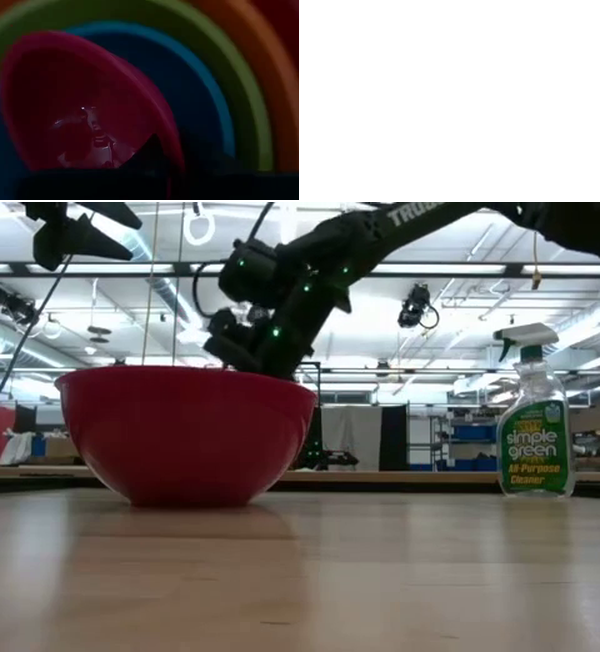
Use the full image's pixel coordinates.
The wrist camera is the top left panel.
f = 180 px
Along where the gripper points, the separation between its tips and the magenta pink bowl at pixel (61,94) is 1.9 centimetres.
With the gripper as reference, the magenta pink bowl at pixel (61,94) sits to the left.
